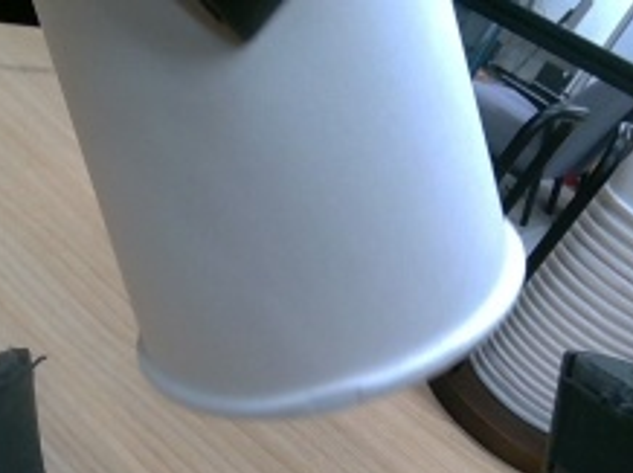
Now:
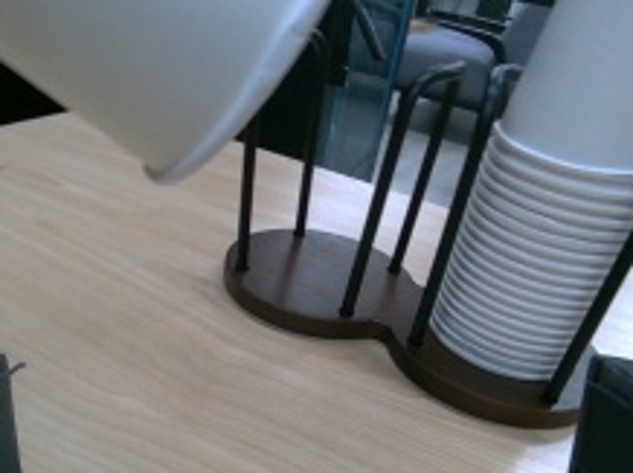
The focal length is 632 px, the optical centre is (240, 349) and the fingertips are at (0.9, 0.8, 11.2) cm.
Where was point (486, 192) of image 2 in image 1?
[574, 242]
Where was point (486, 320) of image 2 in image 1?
[532, 366]
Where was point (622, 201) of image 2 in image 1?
out of view
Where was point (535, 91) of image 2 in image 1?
out of view
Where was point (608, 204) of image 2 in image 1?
out of view
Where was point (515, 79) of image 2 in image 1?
out of view
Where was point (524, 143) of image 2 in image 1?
[630, 204]
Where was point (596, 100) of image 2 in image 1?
out of view
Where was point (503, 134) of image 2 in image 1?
[611, 190]
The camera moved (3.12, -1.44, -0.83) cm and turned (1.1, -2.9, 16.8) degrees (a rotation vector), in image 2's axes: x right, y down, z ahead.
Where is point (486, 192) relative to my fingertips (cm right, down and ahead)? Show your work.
Match in image 1: (574, 242)
Lens distortion: small
With the camera's turn undone = (574, 242) rotated by (-1.1, 2.9, -16.8) degrees = (569, 153)
Disparity in x = 569 - 486 = 83 px
Pixels from centre = 569 - 240 = 329 px
Depth = (focal length * move right - pixels from centre * move ahead) / disparity = (632 * 3.12 - 329 * (-0.83)) / 83 = (1971.84 - (-273.07)) / 83 = 2244.91 / 83 = 27.0 cm
Right of the camera = (x - centre x) * depth / focal length = (486 - 240) * 27.0 / 632 = 10.5 cm
Down from the camera = (y - centre y) * depth / focal length = (192 - 349) * 27.0 / 632 = -6.7 cm
Offset = (right, down, depth) - fingertips = (10.5, -6.7, 27.0) - (0.9, 0.8, 11.2) = (9.6, -7.5, 15.8) cm
Between the fingers? no
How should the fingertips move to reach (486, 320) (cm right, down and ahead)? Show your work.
Match in image 1: (532, 366)
Lens distortion: small
With the camera's turn undone = (532, 366) rotated by (-1.1, 2.9, -16.8) degrees = (565, 287)
Disparity in x = 565 - 486 = 79 px
Pixels from centre = 565 - 240 = 325 px
Depth = (focal length * move right - pixels from centre * move ahead) / disparity = (632 * 3.12 - 325 * (-0.83)) / 79 = (1971.84 - (-269.75)) / 79 = 2241.59 / 79 = 28.4 cm
Right of the camera = (x - centre x) * depth / focal length = (486 - 240) * 28.4 / 632 = 11.1 cm
Down from the camera = (y - centre y) * depth / focal length = (320 - 349) * 28.4 / 632 = -1.3 cm
Offset = (right, down, depth) - fingertips = (11.1, -1.3, 28.4) - (0.9, 0.8, 11.2) = (10.2, -2.1, 17.2) cm
Between the fingers? no
